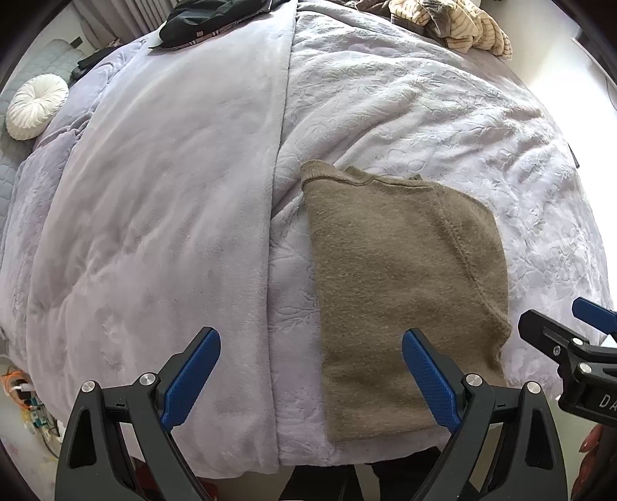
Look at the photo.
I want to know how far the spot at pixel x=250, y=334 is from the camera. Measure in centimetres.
Looks like 21.6 cm.
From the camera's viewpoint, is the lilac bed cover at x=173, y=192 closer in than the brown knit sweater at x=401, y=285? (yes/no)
No
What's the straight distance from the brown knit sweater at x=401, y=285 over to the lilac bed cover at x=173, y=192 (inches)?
Close to 11.3 in.
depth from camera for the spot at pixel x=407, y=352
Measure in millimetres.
It's 100 mm away.
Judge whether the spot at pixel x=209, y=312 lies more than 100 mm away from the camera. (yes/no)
Yes
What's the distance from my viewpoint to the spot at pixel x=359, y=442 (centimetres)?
Roughly 18.2 cm from the viewpoint.
